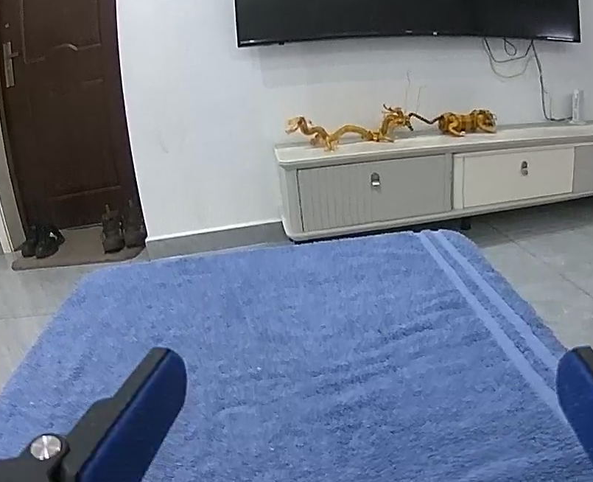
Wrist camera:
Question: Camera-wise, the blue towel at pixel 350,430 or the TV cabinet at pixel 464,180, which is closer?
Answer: Should be the blue towel.

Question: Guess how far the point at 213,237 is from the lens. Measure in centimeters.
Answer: Estimated at 189.6 centimeters.

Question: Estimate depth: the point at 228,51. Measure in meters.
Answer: 1.639 meters or so.

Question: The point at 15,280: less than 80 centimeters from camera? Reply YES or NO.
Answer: NO

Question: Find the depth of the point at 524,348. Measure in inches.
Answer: Close to 15.2 inches.

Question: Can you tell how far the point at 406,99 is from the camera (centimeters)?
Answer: The depth is 177.8 centimeters.

